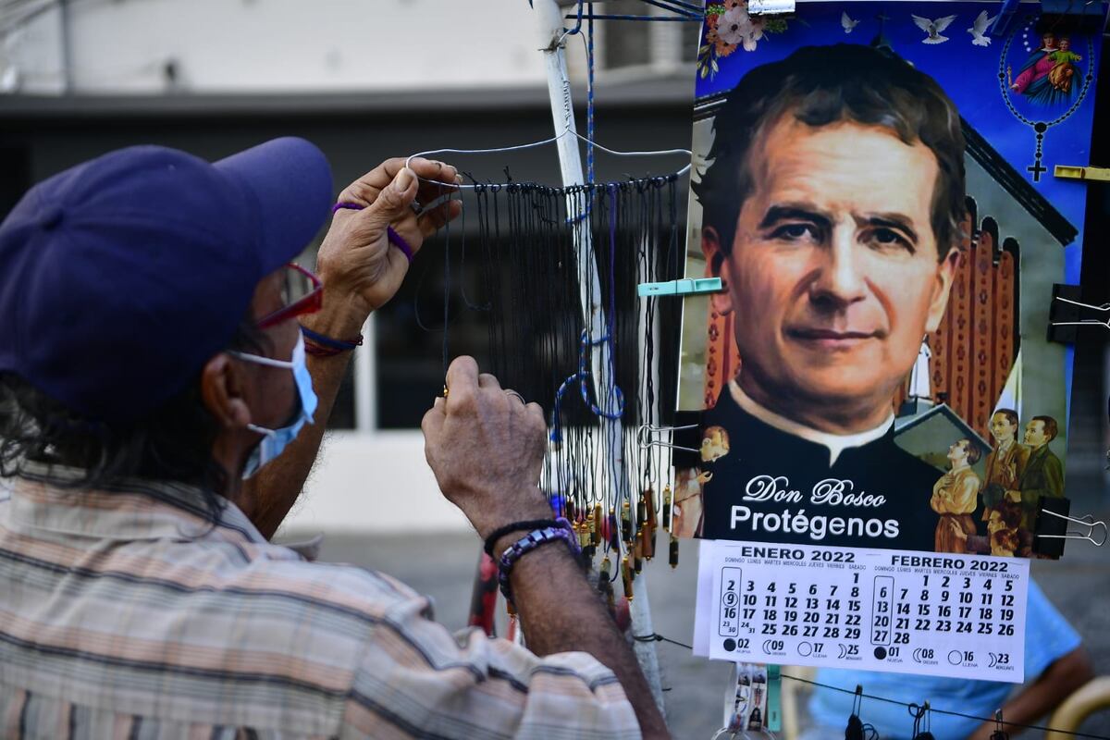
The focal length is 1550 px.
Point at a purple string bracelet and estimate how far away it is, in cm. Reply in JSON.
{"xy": [388, 229], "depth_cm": 132.4}
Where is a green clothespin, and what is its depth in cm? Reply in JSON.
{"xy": [681, 288], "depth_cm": 124.9}
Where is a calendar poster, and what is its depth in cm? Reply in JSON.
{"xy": [864, 610], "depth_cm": 123.3}
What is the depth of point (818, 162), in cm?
123.2
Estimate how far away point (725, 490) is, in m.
1.25
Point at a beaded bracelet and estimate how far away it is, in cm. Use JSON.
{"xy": [531, 546], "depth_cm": 106.0}
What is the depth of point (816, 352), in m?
1.24
